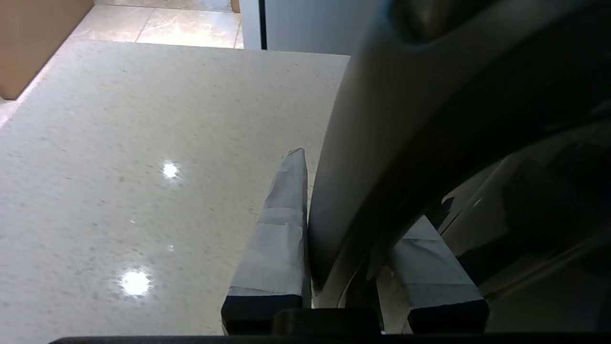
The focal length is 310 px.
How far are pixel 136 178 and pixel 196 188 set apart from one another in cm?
6.1

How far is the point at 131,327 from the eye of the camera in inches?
9.01

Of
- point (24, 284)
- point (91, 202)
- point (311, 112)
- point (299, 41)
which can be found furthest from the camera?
point (299, 41)

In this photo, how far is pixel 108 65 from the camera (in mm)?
405

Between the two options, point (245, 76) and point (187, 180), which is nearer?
point (187, 180)

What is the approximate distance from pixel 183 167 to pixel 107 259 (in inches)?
4.13

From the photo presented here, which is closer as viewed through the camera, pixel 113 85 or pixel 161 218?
pixel 161 218

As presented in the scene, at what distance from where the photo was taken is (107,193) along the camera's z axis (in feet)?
0.963

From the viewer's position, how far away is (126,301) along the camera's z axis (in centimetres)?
23.9

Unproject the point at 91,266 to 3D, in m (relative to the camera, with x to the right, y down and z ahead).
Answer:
(-0.174, 0.074, 0.253)

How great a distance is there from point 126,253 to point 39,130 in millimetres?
193

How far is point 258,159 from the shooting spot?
324 millimetres

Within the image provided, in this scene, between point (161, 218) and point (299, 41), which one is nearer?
point (161, 218)

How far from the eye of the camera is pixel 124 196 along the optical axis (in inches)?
11.51

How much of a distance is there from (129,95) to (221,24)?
6.646 ft

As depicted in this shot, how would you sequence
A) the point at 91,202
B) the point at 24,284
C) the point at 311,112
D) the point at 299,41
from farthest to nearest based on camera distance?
1. the point at 299,41
2. the point at 311,112
3. the point at 91,202
4. the point at 24,284

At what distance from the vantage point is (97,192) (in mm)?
293

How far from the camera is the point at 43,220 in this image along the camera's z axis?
274 millimetres

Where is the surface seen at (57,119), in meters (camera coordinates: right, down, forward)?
(-0.274, -0.062, 0.345)

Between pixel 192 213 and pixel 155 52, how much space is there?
10.49 inches

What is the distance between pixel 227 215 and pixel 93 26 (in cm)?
241.6

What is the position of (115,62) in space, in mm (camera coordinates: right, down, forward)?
(-250, -149, 409)

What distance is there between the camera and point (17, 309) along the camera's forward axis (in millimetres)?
232
